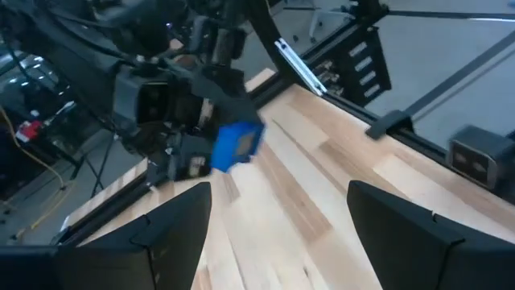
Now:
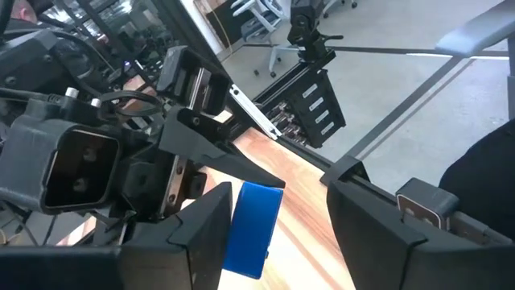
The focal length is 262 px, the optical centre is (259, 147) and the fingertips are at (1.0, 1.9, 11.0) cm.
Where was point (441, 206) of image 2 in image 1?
[497, 150]
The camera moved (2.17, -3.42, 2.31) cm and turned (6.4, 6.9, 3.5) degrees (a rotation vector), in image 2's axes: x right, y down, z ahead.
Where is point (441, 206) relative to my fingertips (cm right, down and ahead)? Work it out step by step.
Same point in image 1: (497, 150)
Lens distortion: small
Corrected for the turn = (497, 150) rotated by (-6.4, -6.9, -3.5) degrees = (446, 165)
Disparity in y = 165 - 206 = -41 px
Pixels from centre = 165 - 147 = 18 px
Depth = (focal length · move down - pixels from centre · move ahead) / disparity = (262 · (-3.42) - 18 · 2.31) / (-41) = (-896.04 - 41.58) / (-41) = -937.62 / (-41) = 22.9 cm
Right of the camera ≈ 16.2 cm
Down from the camera ≈ 5.3 cm
From the fingertips = (right, down, depth) - fingertips = (16.2, 5.3, 22.9) - (1.0, 1.9, 11.0) = (15.2, 3.4, 11.9) cm
Between the fingers? no
